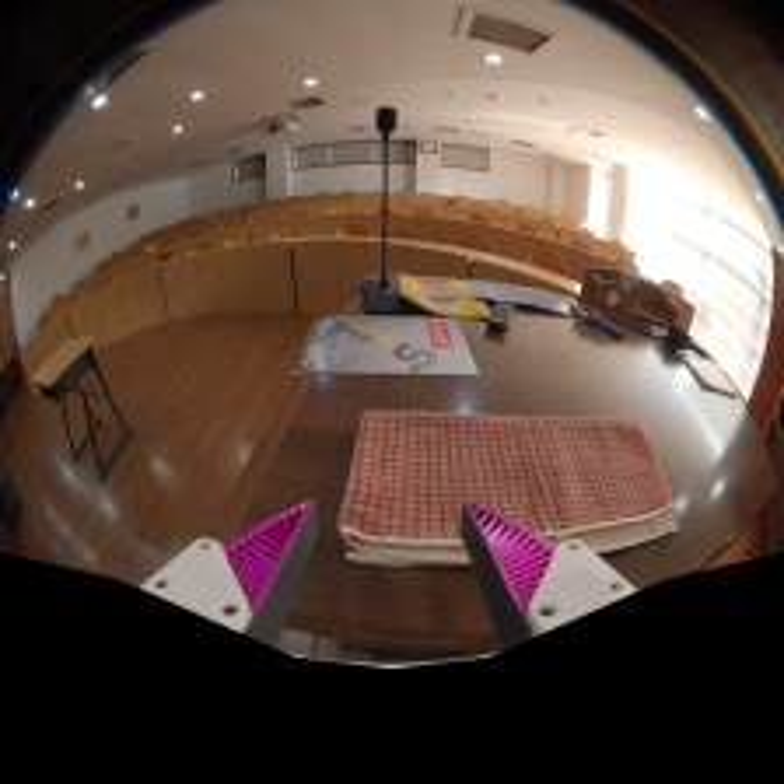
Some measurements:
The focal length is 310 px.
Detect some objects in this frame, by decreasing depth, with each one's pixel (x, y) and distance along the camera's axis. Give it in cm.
- yellow envelope: [439, 295]; 71.1 cm
- black gooseneck microphone: [379, 292]; 65.2 cm
- small black device: [502, 313]; 61.1 cm
- white printed paper: [334, 344]; 51.6 cm
- red checkered towel: [411, 477]; 28.1 cm

